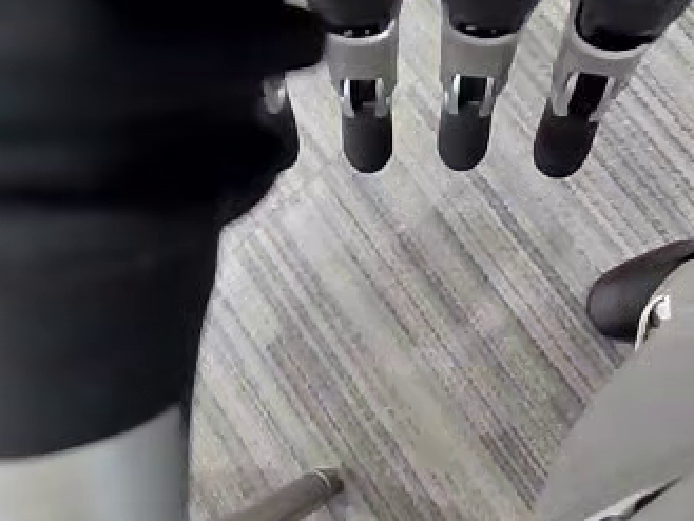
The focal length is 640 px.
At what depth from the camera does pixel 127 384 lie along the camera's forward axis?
0.343 feet

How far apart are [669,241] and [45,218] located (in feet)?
1.839

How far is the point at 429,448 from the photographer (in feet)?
1.966

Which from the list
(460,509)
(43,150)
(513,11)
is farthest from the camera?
(460,509)

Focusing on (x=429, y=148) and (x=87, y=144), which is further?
(x=429, y=148)

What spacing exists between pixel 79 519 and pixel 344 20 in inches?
3.87

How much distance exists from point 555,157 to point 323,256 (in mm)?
458

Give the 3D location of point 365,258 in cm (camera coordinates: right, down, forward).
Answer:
(1.8, -0.2, 62.8)

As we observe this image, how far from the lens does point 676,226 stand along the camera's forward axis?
21.21 inches

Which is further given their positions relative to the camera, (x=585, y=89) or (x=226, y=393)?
(x=226, y=393)

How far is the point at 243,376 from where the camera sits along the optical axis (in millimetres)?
669

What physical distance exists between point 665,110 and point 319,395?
40.8 centimetres

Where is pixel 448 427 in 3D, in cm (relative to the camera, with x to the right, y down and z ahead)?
(9.5, 15.7, 59.5)

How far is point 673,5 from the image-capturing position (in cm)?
10.4

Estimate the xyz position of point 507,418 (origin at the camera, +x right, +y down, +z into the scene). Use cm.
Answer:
(14.6, 14.5, 57.7)

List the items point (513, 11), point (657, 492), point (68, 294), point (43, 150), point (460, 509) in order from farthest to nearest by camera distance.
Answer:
point (460, 509) → point (657, 492) → point (513, 11) → point (68, 294) → point (43, 150)

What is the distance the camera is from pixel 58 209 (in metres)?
0.068

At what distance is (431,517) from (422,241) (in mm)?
262

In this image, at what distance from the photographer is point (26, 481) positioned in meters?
0.108

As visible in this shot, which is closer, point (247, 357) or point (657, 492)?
point (657, 492)

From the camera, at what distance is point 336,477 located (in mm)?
629

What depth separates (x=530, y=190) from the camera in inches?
22.78

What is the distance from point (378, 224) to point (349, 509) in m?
0.282
